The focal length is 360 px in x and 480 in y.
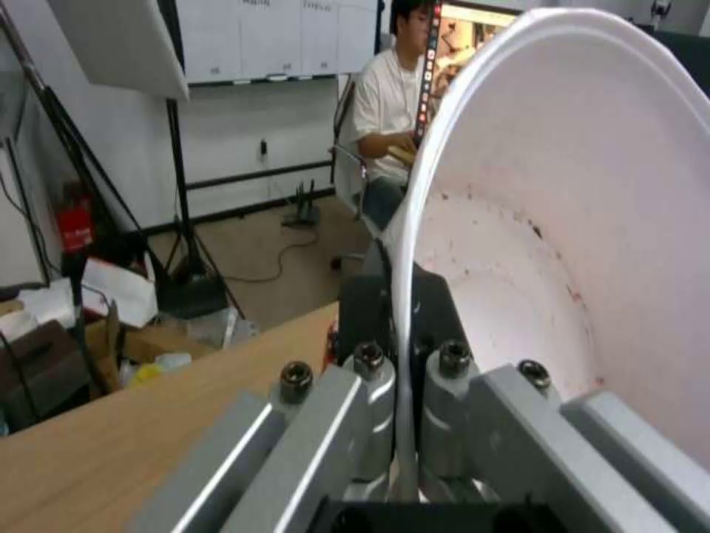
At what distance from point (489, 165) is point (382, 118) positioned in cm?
177.4

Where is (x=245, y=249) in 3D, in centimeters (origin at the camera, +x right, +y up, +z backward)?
(-81.2, 10.8, -266.1)

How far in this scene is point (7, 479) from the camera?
44.2cm

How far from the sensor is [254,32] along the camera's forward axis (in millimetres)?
2449

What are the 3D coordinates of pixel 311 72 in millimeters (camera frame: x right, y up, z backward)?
(-340, 1141, -2776)

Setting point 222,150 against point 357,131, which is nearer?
point 357,131

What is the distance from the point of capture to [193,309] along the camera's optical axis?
1.915m

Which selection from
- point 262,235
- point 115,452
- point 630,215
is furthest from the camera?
point 262,235

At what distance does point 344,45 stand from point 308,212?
3.488ft

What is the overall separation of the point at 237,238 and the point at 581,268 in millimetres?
2741

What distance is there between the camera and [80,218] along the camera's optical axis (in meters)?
2.118

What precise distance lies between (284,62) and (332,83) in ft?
1.739

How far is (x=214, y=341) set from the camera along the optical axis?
173.0cm

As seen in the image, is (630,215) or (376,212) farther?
(376,212)

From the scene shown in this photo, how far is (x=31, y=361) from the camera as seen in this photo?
0.767 metres

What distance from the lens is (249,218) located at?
9.861 ft

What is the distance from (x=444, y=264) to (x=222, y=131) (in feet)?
9.068

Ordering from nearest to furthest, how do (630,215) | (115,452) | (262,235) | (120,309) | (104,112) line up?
(630,215)
(115,452)
(120,309)
(104,112)
(262,235)

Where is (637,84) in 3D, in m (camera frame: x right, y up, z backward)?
(0.136, 0.067, -0.172)

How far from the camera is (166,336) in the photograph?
165.8 cm

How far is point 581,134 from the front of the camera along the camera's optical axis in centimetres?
19.3

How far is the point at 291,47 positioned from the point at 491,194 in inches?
108.00

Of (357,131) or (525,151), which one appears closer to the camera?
(525,151)
